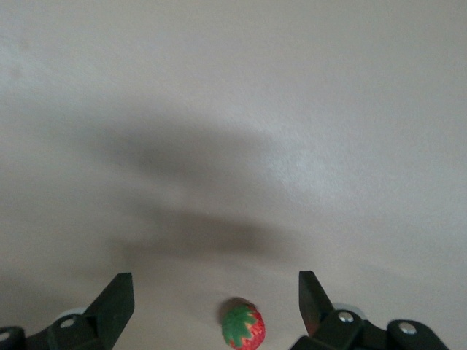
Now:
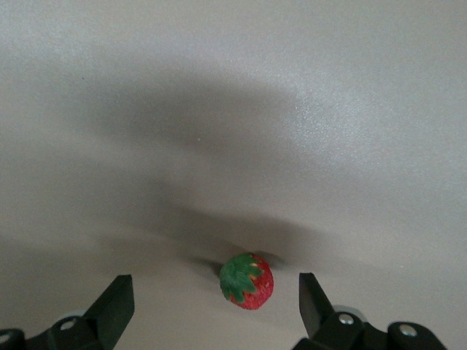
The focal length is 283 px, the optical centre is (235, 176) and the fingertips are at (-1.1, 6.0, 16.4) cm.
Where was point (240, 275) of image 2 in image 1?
[239, 323]
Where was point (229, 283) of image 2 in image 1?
[229, 330]
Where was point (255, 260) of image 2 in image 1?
[251, 311]
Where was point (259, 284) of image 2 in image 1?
[253, 331]
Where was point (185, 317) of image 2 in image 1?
out of view
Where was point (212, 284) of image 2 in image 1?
[214, 330]
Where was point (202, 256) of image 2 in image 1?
[204, 298]
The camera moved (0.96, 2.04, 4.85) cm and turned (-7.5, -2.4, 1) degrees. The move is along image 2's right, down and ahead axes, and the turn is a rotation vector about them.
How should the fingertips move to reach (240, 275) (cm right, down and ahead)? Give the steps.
Match in image 1: (239, 323)
Lens distortion: small
Corrected for the turn = (239, 323) rotated by (7.5, 2.4, -1) degrees = (252, 279)
Shift in x = 252 − 240 = 12 px
Pixels from centre = 252 − 235 = 17 px
Depth = (focal length × move right − pixels from centre × move ahead) ÷ shift = (283 × 0.96 − 17 × 4.85) ÷ 12 = (271.68 − 82.45) ÷ 12 = 189.23 ÷ 12 = 15.8 cm
Right of the camera = (x − centre x) × depth ÷ focal length = (240 − 235) × 15.8 ÷ 283 = 0.3 cm
Down from the camera = (y − centre y) × depth ÷ focal length = (275 − 176) × 15.8 ÷ 283 = 5.5 cm
Offset = (right, down, depth) − fingertips = (0.3, 5.5, 15.8) − (-1.1, 6.0, 16.4) = (1.4, -0.5, -0.6) cm
Between the fingers? yes
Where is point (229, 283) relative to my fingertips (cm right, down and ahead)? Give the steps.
Match in image 1: (229, 330)
Lens distortion: small
Corrected for the turn = (229, 330) rotated by (7.5, 2.4, -1) degrees = (243, 285)
Shift in x = 243 − 229 = 14 px
Pixels from centre = 243 − 235 = 8 px
Depth = (focal length × move right − pixels from centre × move ahead) ÷ shift = (283 × 0.96 − 8 × 4.85) ÷ 14 = (271.68 − 38.8) ÷ 14 = 232.88 ÷ 14 = 16.6 cm
Right of the camera = (x − centre x) × depth ÷ focal length = (229 − 235) × 16.6 ÷ 283 = -0.4 cm
Down from the camera = (y − centre y) × depth ÷ focal length = (283 − 176) × 16.6 ÷ 283 = 6.3 cm
Offset = (right, down, depth) − fingertips = (-0.4, 6.3, 16.6) − (-1.1, 6.0, 16.4) = (0.7, 0.3, 0.2) cm
Between the fingers? yes
